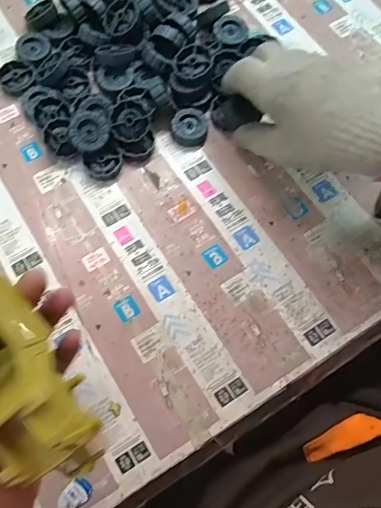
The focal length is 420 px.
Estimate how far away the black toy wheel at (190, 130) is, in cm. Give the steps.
Endpoints: (190, 107), (190, 147)
Real span ≈ 4.1 cm
Span in the image = 147 - 107 = 40 px
Depth = focal length · real span / span in the image = 420 · 4.1 / 40 = 43.0 cm
